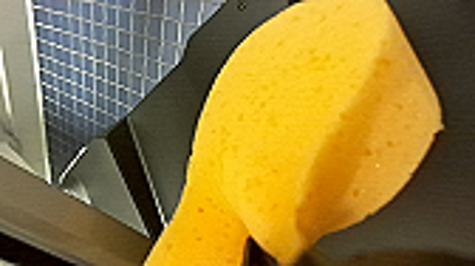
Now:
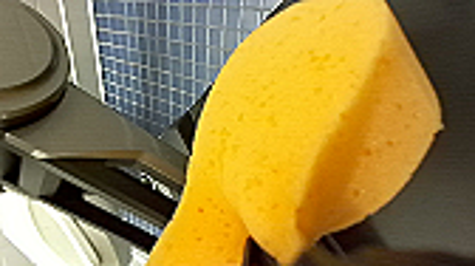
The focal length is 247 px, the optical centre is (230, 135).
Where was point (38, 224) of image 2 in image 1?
out of view
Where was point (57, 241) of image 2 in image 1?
out of view
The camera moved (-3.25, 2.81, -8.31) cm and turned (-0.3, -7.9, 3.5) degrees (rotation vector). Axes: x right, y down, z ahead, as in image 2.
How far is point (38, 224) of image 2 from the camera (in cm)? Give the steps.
In image 1: out of view, so can't triangulate
Estimated depth: about 75.2 cm
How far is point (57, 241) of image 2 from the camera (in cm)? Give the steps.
In image 1: out of view, so can't triangulate
Estimated depth: about 70.8 cm
